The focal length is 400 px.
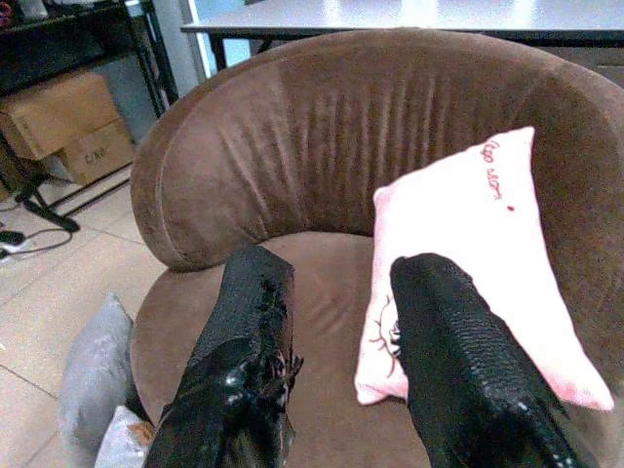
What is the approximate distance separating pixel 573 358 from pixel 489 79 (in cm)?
46.2

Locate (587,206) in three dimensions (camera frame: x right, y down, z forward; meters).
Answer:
(0.364, -0.032, 0.530)

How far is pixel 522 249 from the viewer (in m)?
0.495

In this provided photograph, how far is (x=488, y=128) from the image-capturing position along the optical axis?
667 millimetres

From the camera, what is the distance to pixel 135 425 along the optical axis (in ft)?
1.960

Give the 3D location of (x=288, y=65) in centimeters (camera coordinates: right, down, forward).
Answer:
(-5.4, -32.8, 78.8)

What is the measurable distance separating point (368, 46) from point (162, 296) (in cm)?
62.1

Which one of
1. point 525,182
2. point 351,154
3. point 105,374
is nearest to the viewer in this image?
point 525,182

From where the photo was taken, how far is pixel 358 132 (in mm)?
766

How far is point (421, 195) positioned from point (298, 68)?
375mm

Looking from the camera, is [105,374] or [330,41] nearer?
[105,374]

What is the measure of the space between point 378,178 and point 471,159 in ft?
0.689

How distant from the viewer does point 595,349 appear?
1.678 ft

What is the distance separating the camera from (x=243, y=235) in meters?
0.823

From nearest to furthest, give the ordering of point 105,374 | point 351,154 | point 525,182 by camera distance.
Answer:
point 525,182, point 105,374, point 351,154

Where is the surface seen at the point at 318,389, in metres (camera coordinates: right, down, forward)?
(0.004, 0.222, 0.550)

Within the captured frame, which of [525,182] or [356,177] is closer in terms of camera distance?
[525,182]

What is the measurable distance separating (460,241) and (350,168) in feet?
1.053

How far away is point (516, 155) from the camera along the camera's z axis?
0.574 metres

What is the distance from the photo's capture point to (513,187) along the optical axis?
0.543 meters

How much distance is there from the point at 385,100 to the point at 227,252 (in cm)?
42.8

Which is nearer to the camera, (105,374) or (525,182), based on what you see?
(525,182)

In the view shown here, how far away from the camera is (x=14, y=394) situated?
41.51 inches
